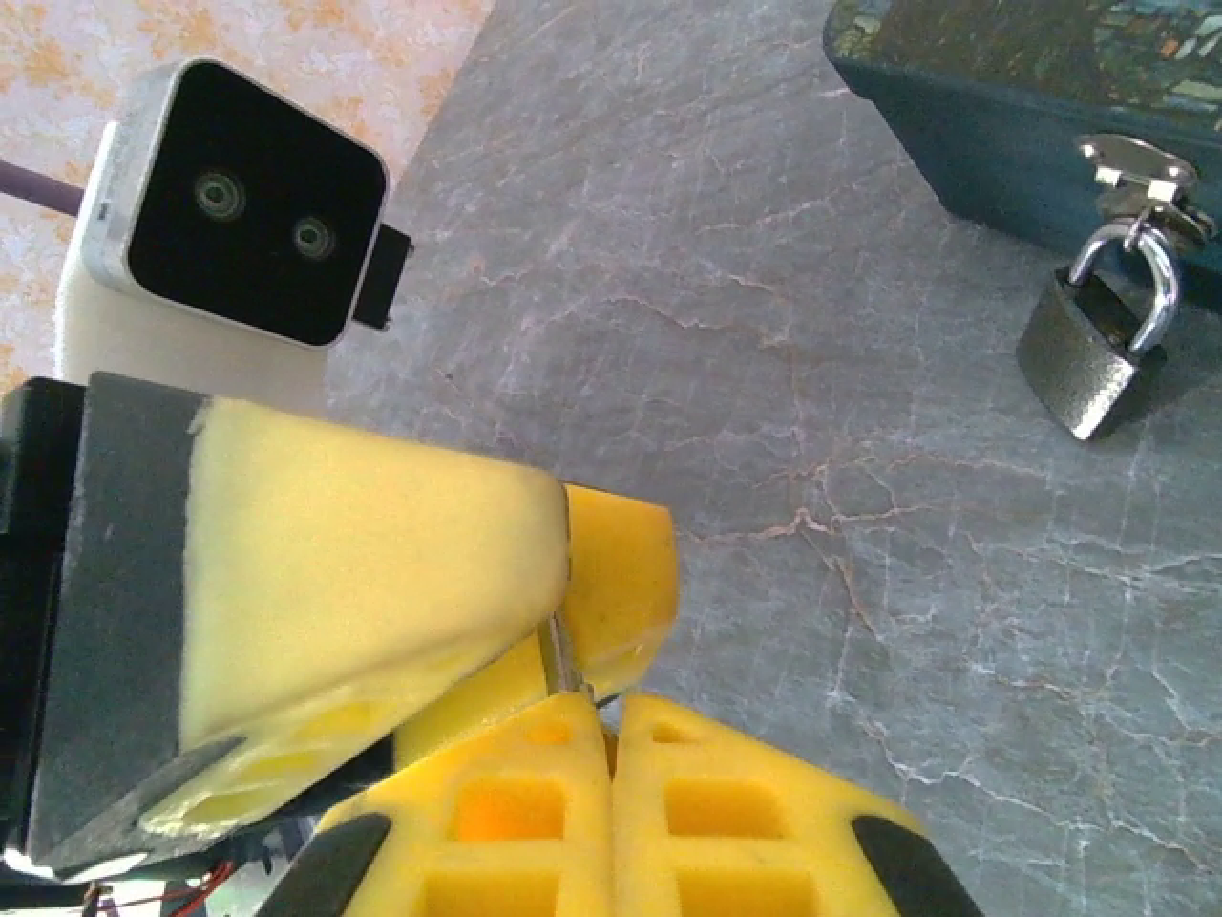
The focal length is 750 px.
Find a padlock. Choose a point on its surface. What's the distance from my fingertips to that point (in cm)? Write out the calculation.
Where the fingertips would meet: pixel (621, 733), depth ≈ 9.3 cm
Padlock: pixel (1089, 352), depth ≈ 16.6 cm
Ahead = object depth − fingertip depth = 16.6 − 9.3 = 7.3 cm
Right of the fingertips ≈ 10.5 cm
Down from the fingertips ≈ -5.8 cm
Total distance = √(ahead² + right² + down²) = √(7.3² + 10.5² + (-5.8)²) = 14.0 cm
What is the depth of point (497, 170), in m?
0.448
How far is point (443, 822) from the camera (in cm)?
6.5
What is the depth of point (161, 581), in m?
0.073
